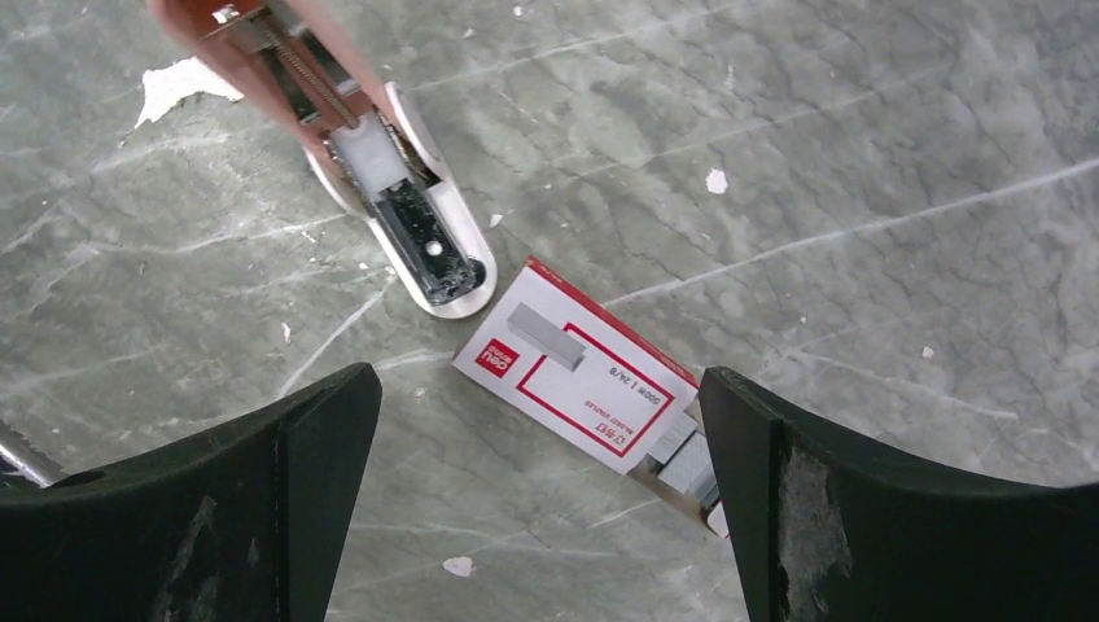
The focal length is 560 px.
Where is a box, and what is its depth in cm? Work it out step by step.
Location: (555, 355)
Edges: (491, 310), (661, 436)
Apparent span = sqrt((661 - 491)**2 + (436 - 310)**2) = 212 px
Actual span ~ 6.8 cm
Depth = focal length * actual span / apparent span = 560 * 6.8 / 212 = 18.0 cm
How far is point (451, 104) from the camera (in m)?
0.16
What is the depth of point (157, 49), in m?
0.15
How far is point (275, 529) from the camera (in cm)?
9.6
